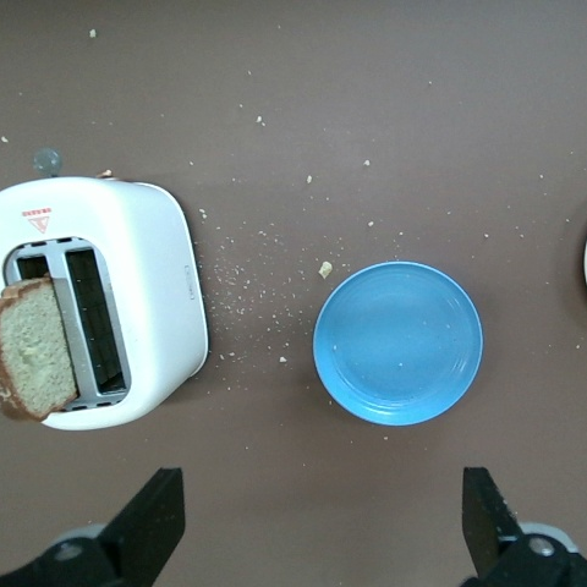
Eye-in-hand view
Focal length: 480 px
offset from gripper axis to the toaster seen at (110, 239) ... 19.4cm to the left; 9.1cm up
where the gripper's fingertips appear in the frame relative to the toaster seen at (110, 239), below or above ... below
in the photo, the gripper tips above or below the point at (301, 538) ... above
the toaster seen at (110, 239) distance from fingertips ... 32.0cm
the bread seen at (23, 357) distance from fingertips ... 31.2cm
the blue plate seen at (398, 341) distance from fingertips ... 41.3cm
